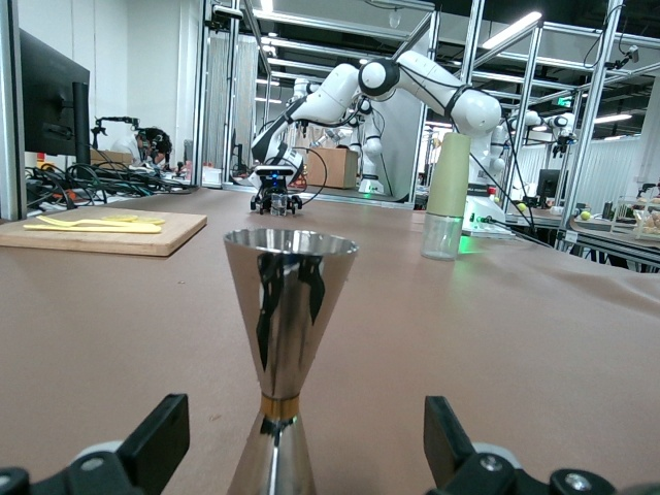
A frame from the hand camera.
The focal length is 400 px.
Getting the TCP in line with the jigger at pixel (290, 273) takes 0.1 inches left and 2.3 inches up.
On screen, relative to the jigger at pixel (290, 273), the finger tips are lower.
